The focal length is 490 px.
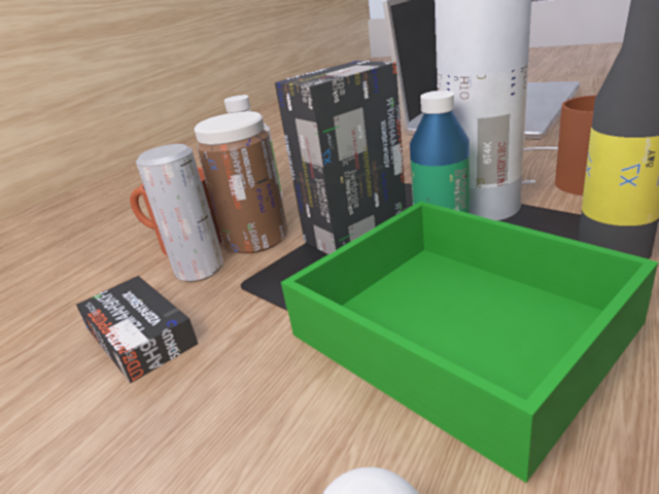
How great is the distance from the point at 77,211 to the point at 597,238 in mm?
698

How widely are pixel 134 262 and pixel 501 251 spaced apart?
0.403 metres

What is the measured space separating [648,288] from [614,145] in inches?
4.69

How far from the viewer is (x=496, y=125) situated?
1.571 ft

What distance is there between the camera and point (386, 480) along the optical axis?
22.1 centimetres

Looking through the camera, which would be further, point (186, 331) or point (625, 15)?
point (625, 15)

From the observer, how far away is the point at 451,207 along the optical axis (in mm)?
475

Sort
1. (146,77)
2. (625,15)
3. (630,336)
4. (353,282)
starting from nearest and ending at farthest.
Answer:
1. (630,336)
2. (353,282)
3. (146,77)
4. (625,15)

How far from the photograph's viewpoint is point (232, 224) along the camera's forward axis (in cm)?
52.4

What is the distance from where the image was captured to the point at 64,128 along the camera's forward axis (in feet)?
2.691

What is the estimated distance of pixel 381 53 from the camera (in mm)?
1671

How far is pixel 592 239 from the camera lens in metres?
0.430

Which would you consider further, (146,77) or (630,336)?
(146,77)

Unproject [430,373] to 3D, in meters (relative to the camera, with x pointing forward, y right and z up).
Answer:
(0.285, 0.059, -0.074)

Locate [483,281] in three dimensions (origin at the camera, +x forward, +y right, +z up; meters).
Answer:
(0.428, 0.135, -0.030)

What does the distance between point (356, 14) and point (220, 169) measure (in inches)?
50.75

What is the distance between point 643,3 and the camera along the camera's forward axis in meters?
0.345

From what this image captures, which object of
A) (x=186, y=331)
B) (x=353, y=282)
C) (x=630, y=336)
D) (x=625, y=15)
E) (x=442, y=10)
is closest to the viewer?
(x=630, y=336)

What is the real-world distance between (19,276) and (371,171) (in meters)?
0.433

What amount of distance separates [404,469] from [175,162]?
0.322 m

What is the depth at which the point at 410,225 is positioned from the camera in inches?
18.21

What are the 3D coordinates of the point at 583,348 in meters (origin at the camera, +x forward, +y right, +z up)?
(0.273, 0.143, -0.057)

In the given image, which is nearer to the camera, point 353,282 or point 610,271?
point 610,271
